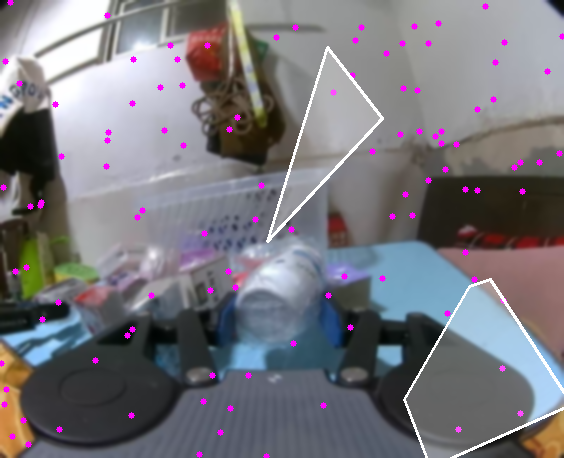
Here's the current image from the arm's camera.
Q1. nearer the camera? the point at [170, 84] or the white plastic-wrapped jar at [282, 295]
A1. The white plastic-wrapped jar at [282, 295].

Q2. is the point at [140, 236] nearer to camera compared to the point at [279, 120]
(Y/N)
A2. N.

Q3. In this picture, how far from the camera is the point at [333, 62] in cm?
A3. 103.7 centimeters.

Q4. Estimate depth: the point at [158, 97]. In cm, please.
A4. 96.7 centimeters.

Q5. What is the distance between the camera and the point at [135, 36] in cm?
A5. 94.9 centimeters.

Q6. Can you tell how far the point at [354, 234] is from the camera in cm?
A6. 116.2 centimeters.

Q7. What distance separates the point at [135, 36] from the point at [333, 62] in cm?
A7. 106.9 centimeters.

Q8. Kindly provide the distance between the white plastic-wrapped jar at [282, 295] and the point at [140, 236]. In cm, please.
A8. 110.5 centimeters.

